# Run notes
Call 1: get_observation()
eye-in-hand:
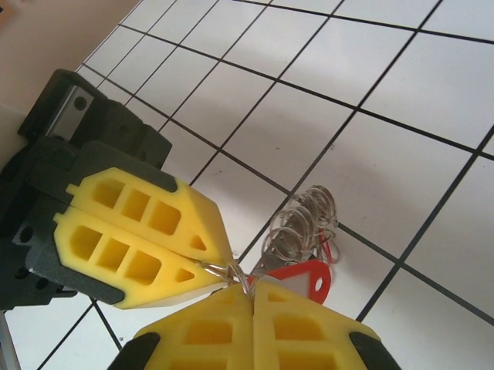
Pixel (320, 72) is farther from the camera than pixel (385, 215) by 9 cm.
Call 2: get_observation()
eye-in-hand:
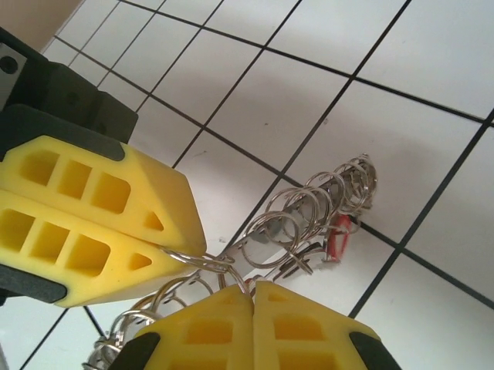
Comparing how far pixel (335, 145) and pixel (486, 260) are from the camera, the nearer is pixel (486, 260).
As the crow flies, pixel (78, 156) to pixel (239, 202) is 17 cm.
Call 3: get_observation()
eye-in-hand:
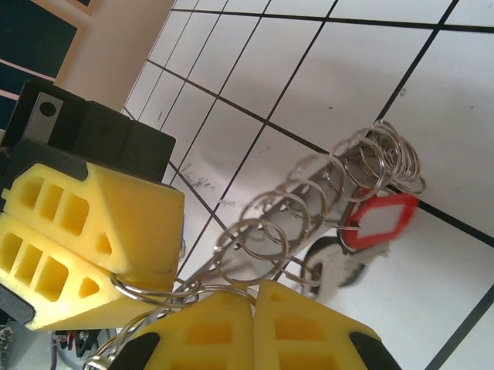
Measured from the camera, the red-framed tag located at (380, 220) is 15 cm away.
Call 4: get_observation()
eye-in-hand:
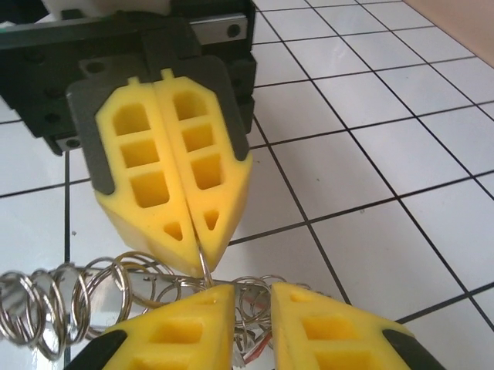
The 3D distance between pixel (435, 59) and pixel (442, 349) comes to 43 cm.
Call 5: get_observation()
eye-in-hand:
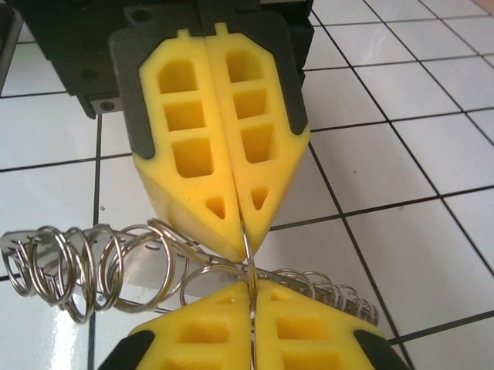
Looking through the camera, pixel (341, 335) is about 6 cm away.
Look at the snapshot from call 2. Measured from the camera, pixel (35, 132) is 9 cm away.
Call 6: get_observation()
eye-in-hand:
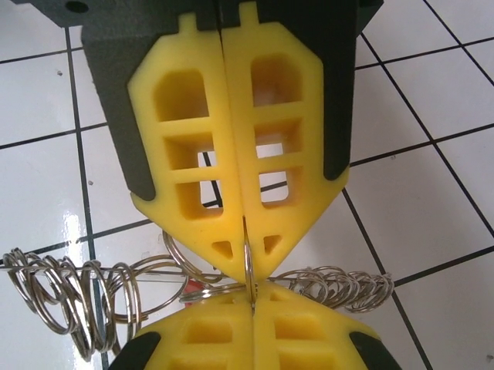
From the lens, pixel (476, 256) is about 23 cm away.
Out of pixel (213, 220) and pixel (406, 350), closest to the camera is pixel (213, 220).
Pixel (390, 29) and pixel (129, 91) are 36 cm apart.
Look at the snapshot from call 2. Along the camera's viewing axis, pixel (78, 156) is 9 cm out.
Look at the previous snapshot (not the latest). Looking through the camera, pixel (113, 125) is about 30 cm away.
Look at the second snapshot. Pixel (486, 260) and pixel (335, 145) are 12 cm apart.
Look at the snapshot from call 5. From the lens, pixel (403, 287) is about 23 cm away.
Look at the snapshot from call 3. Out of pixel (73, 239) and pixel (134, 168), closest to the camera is pixel (73, 239).
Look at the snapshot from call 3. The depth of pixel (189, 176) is 34 cm.
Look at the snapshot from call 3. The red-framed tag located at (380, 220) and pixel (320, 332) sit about 10 cm from each other.
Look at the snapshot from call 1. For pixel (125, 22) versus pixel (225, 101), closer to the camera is pixel (225, 101).
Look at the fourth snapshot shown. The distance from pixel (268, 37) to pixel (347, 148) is 24 cm.
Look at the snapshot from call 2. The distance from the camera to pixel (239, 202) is 25 cm.
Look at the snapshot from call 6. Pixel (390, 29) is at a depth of 33 cm.
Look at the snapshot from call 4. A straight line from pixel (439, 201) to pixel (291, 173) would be 15 cm long.
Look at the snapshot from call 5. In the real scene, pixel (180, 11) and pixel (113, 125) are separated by 23 cm, point to point.
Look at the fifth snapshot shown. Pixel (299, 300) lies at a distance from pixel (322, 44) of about 41 cm.
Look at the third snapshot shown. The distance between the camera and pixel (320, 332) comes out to 7 cm.
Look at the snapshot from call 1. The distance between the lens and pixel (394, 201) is 23 cm.
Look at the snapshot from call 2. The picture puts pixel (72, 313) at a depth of 28 cm.
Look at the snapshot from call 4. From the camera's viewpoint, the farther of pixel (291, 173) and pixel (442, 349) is pixel (291, 173).
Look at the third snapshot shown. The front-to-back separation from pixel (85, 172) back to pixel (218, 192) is 21 cm.
